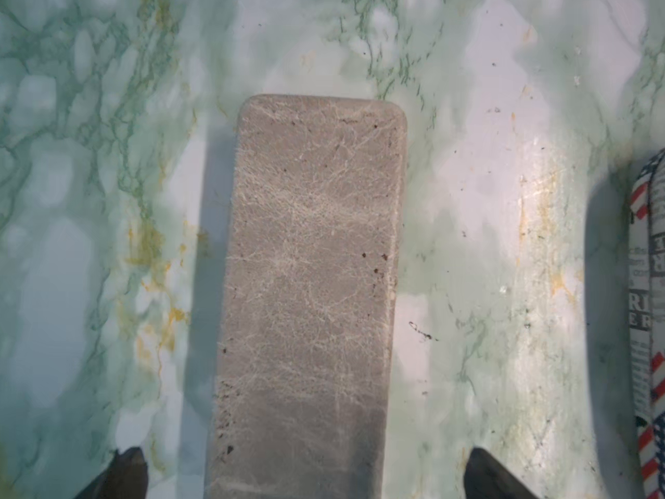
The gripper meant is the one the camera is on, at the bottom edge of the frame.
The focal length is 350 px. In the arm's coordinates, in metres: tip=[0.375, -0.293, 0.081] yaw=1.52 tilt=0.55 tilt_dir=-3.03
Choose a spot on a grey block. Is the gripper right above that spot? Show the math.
Grey block: at (294, 452)
Going straight down, the gripper lands at: (309, 420)
Offset right in the image ≈ -0.005 m
Offset up in the image ≈ -0.011 m
Image right, in the arm's axes = (cos(yaw), sin(yaw)) = (cos(1.52), sin(1.52)) = (0.051, 0.999)
Image up, in the arm's axes = (-sin(yaw), cos(yaw)) = (-0.999, 0.051)
Move = offset right × image right + offset up × image up = -0.005 × (0.051, 0.999) + (-0.011) × (-0.999, 0.051) = (0.011, -0.006) m
New position = tip + move = (0.375, -0.293) + (0.011, -0.006) = (0.386, -0.299) m
Distance to move = √(0.011² + (-0.006)²) = 0.013 m
Lined up (within 0.02 m)? 0.013 < 0.02, so yes
